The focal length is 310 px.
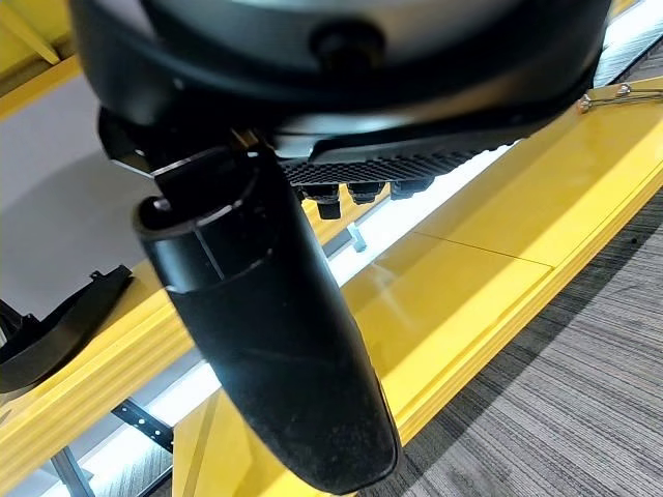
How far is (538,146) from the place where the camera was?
90.3cm

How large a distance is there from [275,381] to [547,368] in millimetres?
692

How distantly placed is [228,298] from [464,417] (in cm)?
67.7

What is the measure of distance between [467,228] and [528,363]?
0.324m

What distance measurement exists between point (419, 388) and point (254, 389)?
476 millimetres

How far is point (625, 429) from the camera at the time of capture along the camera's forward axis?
456 mm

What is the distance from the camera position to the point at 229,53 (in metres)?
0.046

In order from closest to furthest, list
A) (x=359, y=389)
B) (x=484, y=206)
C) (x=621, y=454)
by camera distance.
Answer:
(x=359, y=389), (x=621, y=454), (x=484, y=206)

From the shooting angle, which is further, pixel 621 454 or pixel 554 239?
pixel 554 239

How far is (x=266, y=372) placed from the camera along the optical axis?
6.9cm

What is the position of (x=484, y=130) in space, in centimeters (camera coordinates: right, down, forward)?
(3.1, -2.6, 6.2)

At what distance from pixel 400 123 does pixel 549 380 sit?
0.688 meters

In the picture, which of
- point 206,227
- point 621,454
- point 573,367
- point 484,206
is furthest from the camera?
point 484,206

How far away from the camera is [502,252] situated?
24.73 inches

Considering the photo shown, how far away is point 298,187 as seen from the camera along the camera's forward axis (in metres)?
0.100

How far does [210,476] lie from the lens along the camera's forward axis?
0.600 meters

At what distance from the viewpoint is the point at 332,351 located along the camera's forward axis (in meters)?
0.072

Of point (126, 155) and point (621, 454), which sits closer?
point (126, 155)

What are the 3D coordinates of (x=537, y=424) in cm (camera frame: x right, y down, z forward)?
(35.4, 28.2, 52.9)

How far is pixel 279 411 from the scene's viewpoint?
74 mm

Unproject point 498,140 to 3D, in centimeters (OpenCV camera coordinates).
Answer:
(3.5, -2.5, 6.4)

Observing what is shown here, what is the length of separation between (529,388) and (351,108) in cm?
69.4

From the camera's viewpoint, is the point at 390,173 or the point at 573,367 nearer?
the point at 390,173
